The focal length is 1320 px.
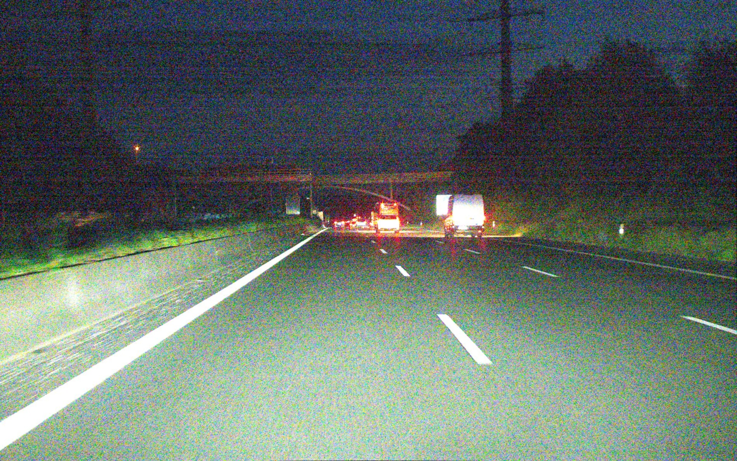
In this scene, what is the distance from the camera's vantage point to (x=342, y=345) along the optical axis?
50.6 feet

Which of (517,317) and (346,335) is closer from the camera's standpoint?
(346,335)

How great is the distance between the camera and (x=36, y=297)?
14.6m

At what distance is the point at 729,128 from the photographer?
59002 mm

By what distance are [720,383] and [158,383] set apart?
16.9 feet

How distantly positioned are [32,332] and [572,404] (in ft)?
20.8

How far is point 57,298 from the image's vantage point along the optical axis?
51.0 ft

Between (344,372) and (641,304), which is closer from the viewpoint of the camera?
(344,372)

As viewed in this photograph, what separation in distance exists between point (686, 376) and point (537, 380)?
4.96 ft

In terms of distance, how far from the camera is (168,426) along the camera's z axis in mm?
9559

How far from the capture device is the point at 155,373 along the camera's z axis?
12.7 metres

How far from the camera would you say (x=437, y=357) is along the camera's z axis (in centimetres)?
1412

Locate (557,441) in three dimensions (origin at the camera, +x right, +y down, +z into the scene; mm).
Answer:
(1303, 1460, 8971)

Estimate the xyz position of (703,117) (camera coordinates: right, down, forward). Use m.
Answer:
(18.87, -5.99, 73.45)

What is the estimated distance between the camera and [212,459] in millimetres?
8373

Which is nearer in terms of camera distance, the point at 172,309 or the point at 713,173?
the point at 172,309

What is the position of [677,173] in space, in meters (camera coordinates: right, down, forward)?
(16.24, -2.70, 68.59)

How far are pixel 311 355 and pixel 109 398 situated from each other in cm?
363

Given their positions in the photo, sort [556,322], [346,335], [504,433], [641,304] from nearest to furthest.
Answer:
[504,433], [346,335], [556,322], [641,304]

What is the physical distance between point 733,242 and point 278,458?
3693 cm

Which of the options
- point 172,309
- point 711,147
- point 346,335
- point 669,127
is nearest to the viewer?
point 346,335

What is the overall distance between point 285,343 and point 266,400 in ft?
15.1

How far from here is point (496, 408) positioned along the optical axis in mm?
10321
